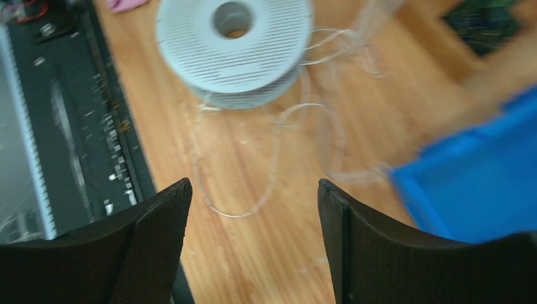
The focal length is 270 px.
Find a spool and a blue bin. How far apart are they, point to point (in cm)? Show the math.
Spool: pixel (234, 44), depth ~ 34.1 cm
Blue bin: pixel (481, 183), depth ~ 36.0 cm
Difference in the image plane ~ 37.3 cm
Depth difference = 36.0 - 34.1 = 1.9 cm
Straight-line distance = sqrt(difference in the image plane**2 + depth difference**2) = sqrt(37.3**2 + 1.9**2) = 37.3 cm
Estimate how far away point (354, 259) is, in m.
0.091
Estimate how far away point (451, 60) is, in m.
0.365
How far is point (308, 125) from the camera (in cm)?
38.7
